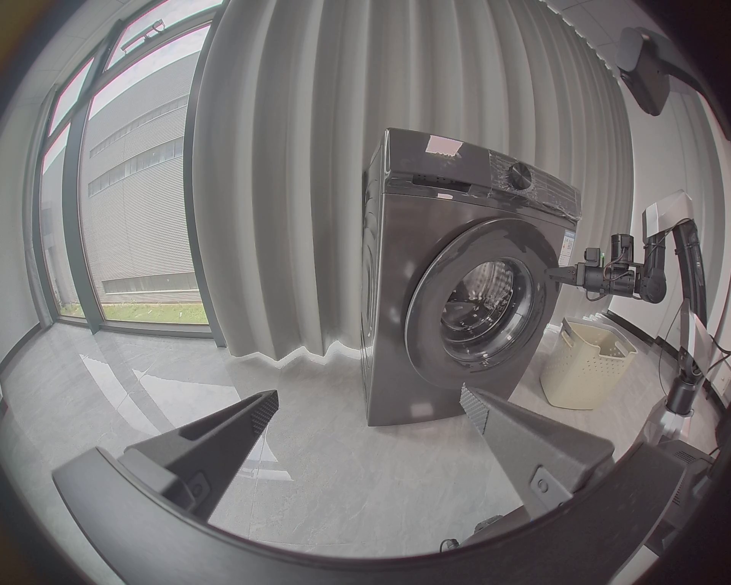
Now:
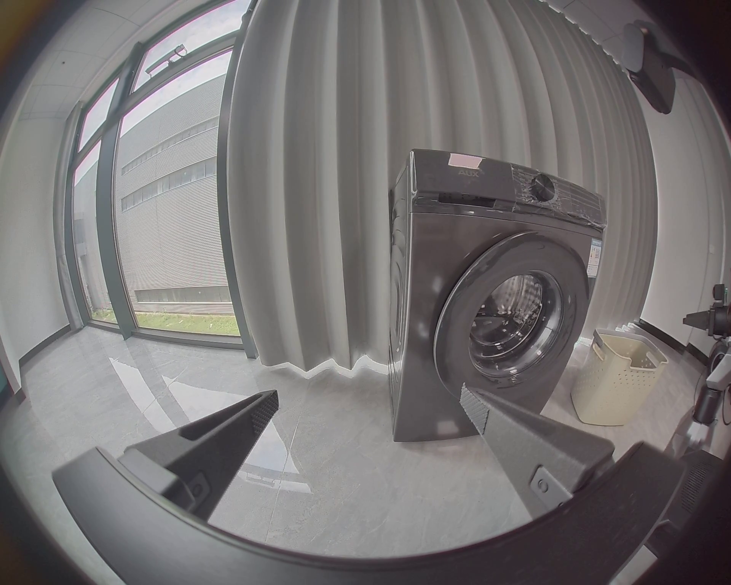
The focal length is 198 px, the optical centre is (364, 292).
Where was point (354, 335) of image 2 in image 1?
[325, 321]
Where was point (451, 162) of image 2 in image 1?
[429, 147]
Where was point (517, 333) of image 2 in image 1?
[488, 318]
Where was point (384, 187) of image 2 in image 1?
[358, 169]
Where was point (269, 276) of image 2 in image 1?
[237, 261]
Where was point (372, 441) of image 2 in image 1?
[346, 426]
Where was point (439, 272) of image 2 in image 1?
[411, 257]
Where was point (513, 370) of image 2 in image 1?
[484, 355]
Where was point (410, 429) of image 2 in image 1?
[384, 414]
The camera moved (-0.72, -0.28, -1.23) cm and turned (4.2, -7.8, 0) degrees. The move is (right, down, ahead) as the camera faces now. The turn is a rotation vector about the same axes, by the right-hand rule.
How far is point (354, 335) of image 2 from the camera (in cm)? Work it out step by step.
Same point in image 1: (325, 321)
Lens distortion: small
Corrected for the turn = (325, 321) rotated by (-4.2, 7.8, 0) degrees = (352, 335)
Shift in x = 352 - 354 = -2 px, too small to triangulate
Estimated depth ≈ 89.5 cm
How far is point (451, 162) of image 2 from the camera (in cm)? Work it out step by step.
Same point in image 1: (429, 147)
Lens distortion: too large to triangulate
Estimated depth ≈ 31.1 cm
